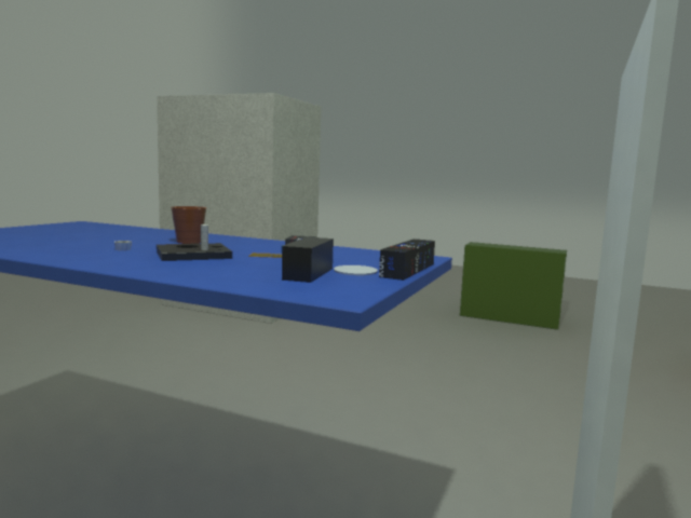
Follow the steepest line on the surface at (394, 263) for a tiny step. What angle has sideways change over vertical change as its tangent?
about 0 degrees

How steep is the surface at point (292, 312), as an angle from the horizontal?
about 90 degrees

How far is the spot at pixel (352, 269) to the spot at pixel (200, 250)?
about 0.334 meters

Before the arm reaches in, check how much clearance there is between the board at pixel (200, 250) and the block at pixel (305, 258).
about 0.176 meters

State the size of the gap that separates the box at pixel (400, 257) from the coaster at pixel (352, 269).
about 0.019 meters

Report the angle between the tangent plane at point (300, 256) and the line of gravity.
about 0 degrees

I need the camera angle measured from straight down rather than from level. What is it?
about 81 degrees

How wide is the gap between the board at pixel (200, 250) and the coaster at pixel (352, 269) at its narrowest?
about 0.235 meters

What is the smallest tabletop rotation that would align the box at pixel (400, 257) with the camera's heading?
about 25 degrees

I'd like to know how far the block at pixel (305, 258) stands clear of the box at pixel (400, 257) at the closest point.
about 0.103 meters

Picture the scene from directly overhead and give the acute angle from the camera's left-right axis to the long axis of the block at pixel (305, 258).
about 76 degrees

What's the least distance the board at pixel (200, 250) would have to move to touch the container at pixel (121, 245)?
about 0.062 meters

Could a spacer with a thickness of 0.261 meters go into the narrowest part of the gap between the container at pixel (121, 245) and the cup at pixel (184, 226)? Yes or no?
no

